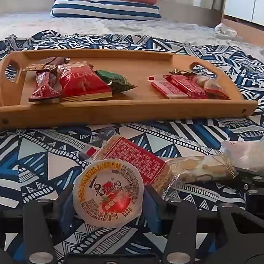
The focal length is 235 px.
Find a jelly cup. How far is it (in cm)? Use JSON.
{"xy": [107, 197], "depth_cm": 14.1}
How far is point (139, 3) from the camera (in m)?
1.25
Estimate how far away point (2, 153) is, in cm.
20.0
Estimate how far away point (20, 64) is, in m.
0.37
